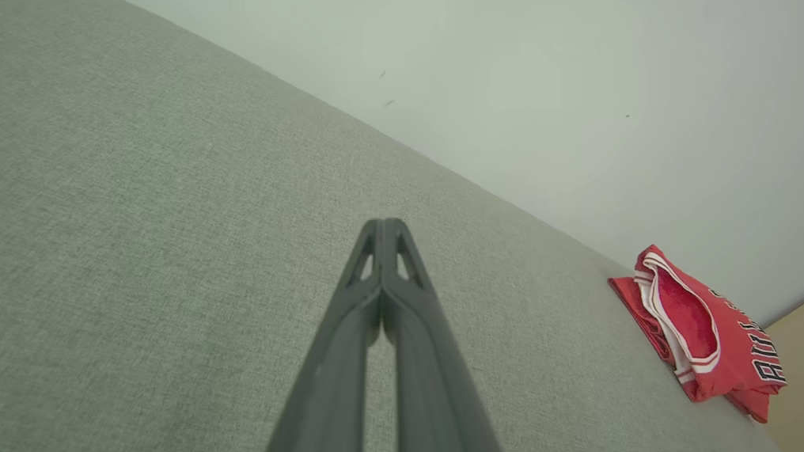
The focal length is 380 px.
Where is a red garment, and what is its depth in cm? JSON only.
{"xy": [707, 340], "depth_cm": 44.4}
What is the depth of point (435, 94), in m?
0.60
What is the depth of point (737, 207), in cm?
77.2
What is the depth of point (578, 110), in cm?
62.9
